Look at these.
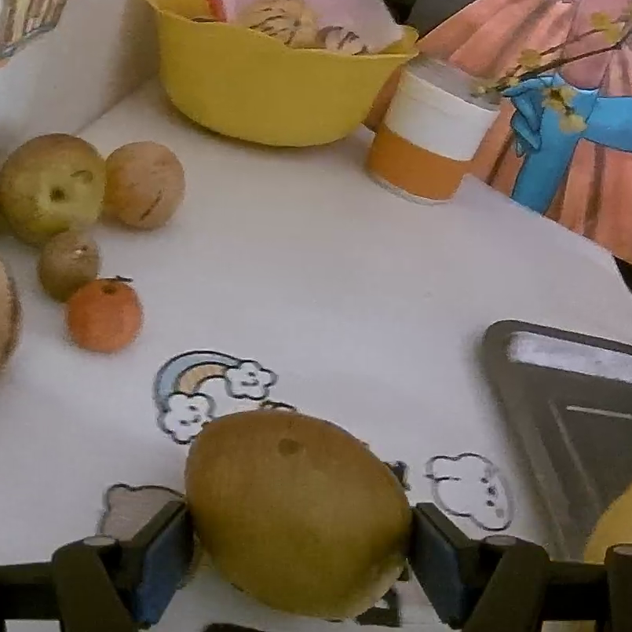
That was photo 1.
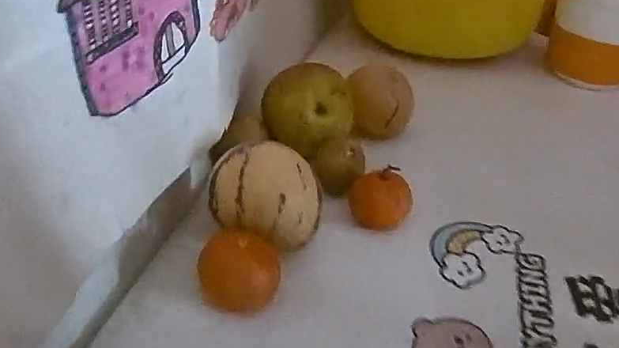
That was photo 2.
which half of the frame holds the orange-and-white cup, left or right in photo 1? right
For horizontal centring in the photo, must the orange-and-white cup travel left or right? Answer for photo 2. left
